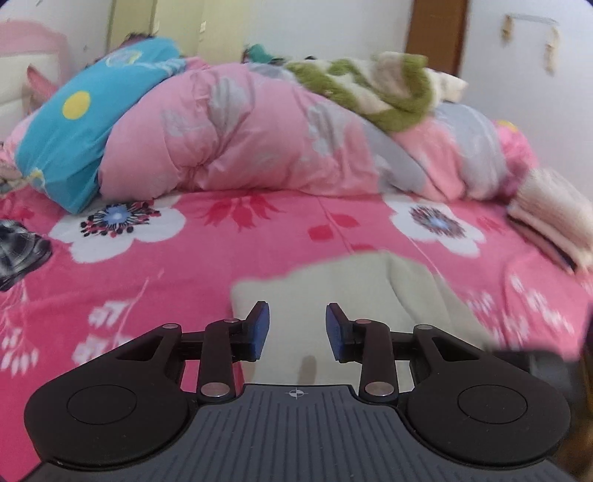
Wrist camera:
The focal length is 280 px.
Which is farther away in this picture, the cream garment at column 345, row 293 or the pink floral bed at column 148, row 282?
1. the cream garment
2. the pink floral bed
2
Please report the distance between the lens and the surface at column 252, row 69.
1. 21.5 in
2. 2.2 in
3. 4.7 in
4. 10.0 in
1
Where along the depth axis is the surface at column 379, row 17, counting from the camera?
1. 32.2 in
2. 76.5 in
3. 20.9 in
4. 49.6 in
2
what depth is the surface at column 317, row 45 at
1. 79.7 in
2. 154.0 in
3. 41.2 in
1
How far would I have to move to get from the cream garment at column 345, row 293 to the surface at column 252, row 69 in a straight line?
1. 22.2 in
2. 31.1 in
1
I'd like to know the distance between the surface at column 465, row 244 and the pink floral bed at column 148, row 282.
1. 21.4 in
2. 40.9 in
1
